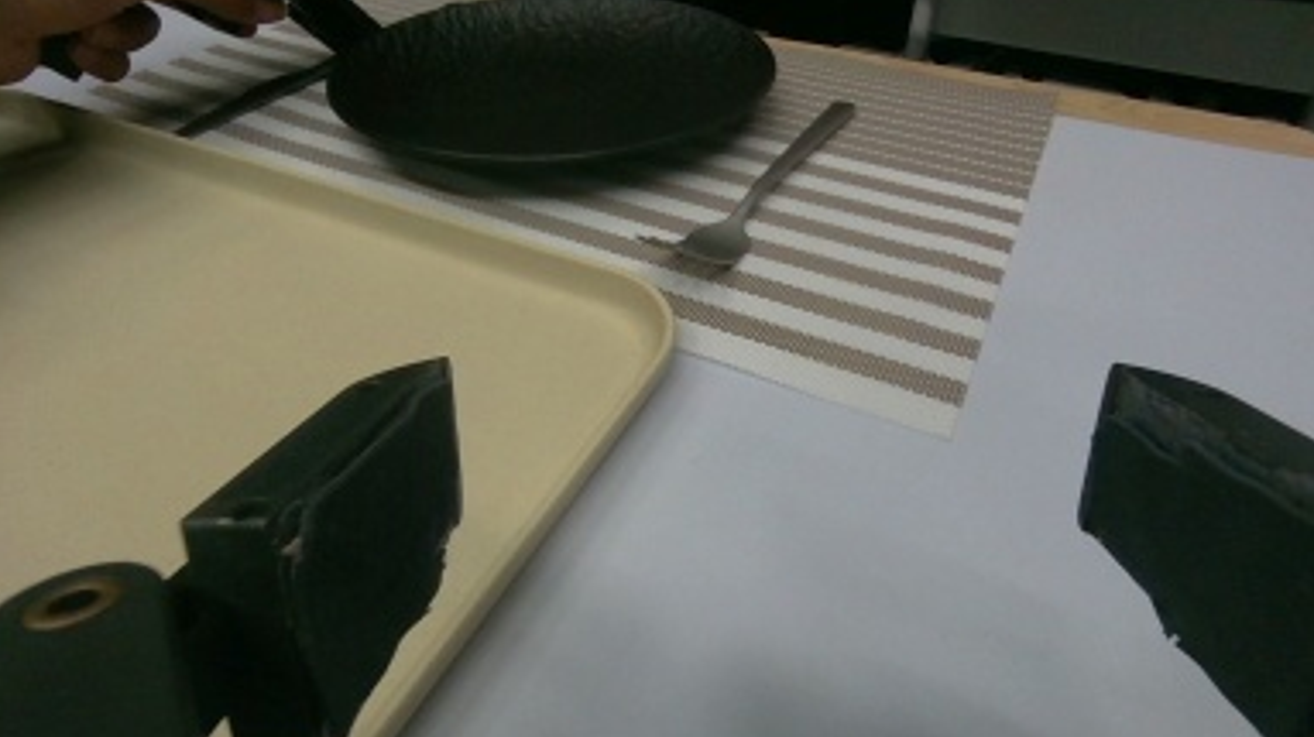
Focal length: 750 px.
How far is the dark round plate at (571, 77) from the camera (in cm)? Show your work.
True size: about 20.0 cm
Edges: (331, 78), (770, 78)
Size in the image = 770 - 331 = 439 px
Depth = focal length * true size / size in the image = 750 * 20.0 / 439 = 34.2 cm
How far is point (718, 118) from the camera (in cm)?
31.3
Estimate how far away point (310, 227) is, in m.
0.279
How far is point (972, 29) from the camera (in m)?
1.562
